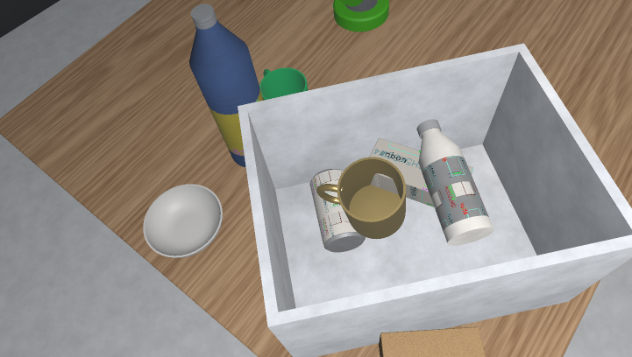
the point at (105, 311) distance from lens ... 147.8 cm
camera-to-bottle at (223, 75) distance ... 61.3 cm
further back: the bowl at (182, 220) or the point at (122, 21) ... The point at (122, 21)
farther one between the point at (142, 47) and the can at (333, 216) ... The point at (142, 47)
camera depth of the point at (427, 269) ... 68.3 cm
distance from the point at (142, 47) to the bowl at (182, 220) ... 48.1 cm
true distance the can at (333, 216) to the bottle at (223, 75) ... 26.1 cm
